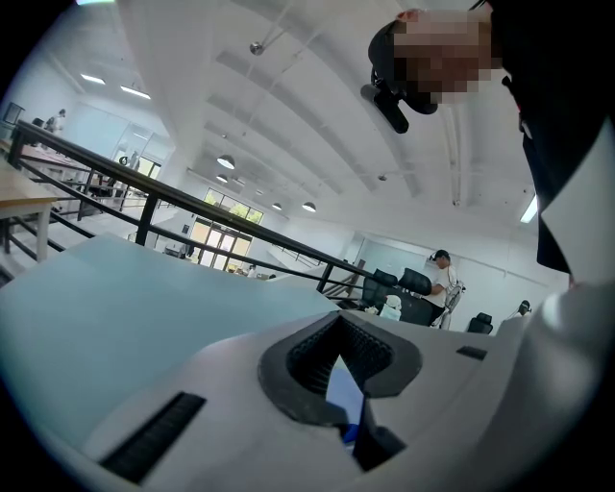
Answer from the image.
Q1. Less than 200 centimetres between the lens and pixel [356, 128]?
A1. No.

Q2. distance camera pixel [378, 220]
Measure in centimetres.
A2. It's about 445.7 centimetres away.

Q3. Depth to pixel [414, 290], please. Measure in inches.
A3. Pixel [414, 290] sits about 41.8 inches away.

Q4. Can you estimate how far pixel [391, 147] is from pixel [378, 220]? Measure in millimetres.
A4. Close to 2468 millimetres.

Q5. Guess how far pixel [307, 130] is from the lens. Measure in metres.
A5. Estimated at 3.246 metres.

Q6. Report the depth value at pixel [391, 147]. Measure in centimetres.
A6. That's 246.4 centimetres.

